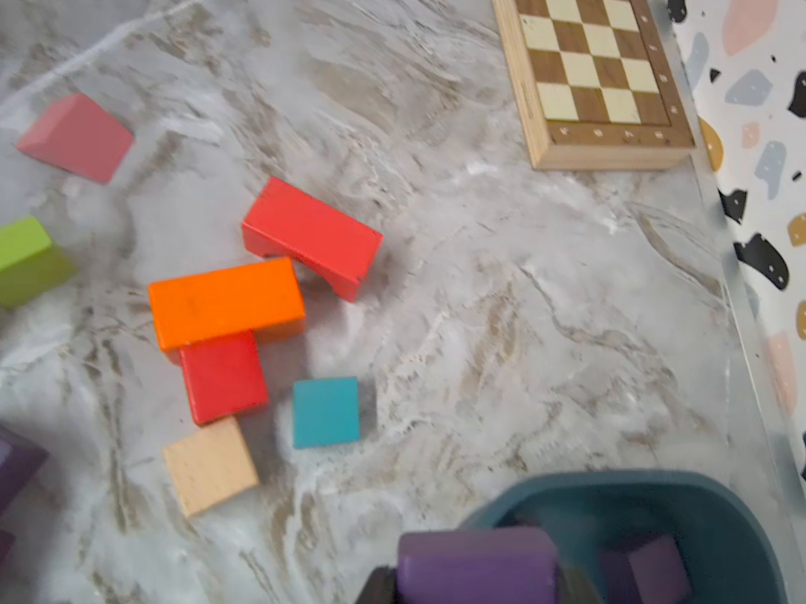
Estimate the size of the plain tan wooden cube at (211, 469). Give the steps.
Real size ≈ 2.8 cm
Edges: (196, 433), (224, 499)
Apparent size = sqrt((224 - 196)^2 + (499 - 433)^2) = 72 px
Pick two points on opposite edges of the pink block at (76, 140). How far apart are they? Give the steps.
Real size ≈ 3.3 cm
Edges: (60, 168), (97, 104)
Apparent size = sqrt((97 - 60)^2 + (168 - 104)^2) = 74 px
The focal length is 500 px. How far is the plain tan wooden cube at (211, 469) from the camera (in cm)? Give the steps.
Depth = focal length * real size / apparent size = 500 * 2.8 / 72 = 19.4 cm
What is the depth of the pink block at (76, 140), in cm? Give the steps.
Depth = focal length * real size / apparent size = 500 * 3.3 / 74 = 22.3 cm
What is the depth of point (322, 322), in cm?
25.9
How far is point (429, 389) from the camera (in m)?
0.269
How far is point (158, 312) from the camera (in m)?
0.209
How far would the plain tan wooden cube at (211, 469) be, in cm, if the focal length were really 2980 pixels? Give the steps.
Depth = focal length * real size / apparent size = 2980 * 2.8 / 72 = 115.9 cm
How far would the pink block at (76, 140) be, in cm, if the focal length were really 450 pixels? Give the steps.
Depth = focal length * real size / apparent size = 450 * 3.3 / 74 = 20.1 cm
